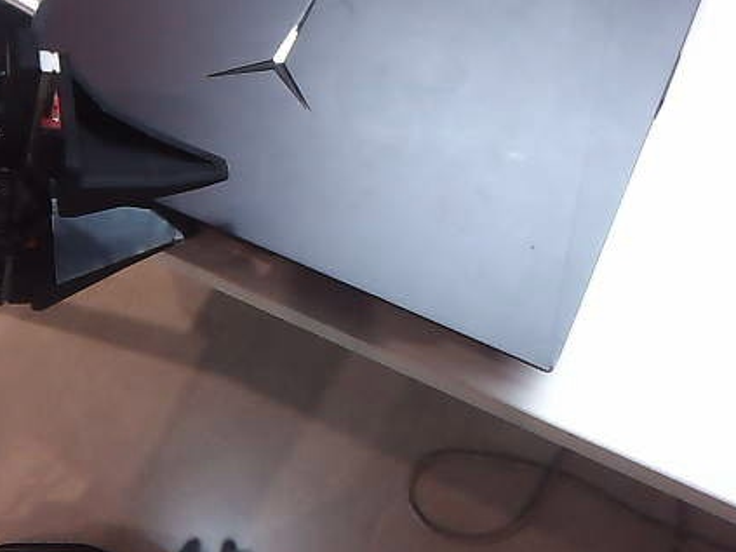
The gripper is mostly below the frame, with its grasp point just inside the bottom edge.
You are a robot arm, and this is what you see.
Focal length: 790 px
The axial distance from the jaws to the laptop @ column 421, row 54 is 33 centimeters.
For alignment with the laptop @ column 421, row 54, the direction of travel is right.
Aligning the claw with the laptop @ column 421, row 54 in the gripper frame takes 7 centimeters right and 5 centimeters down.
